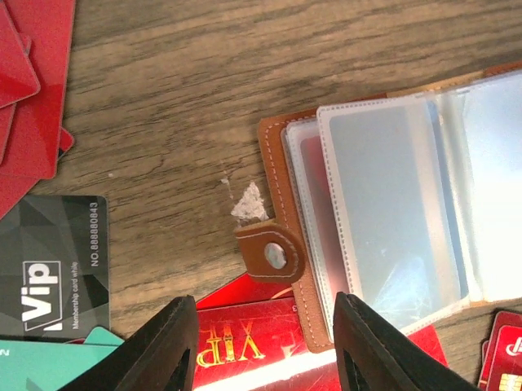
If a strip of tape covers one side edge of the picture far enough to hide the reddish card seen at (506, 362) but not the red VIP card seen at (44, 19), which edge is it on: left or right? Right.
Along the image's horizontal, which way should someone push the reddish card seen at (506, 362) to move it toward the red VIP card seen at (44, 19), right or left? Left.
